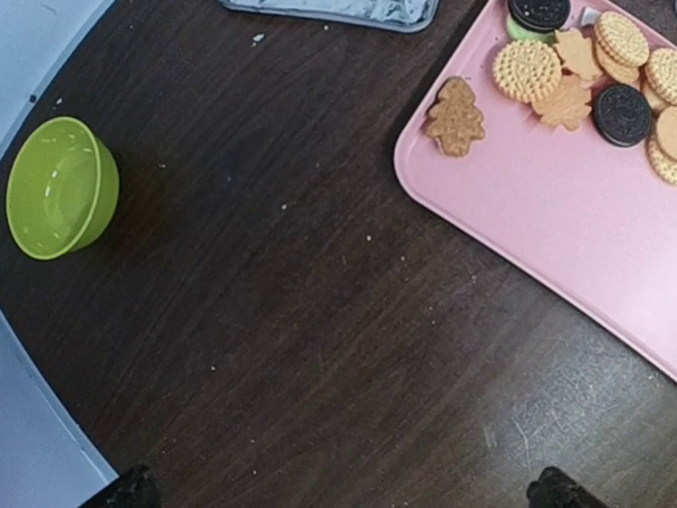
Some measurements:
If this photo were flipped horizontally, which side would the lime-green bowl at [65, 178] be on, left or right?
right
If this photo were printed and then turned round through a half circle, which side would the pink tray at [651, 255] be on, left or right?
left
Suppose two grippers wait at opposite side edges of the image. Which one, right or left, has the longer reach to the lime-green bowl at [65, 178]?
right
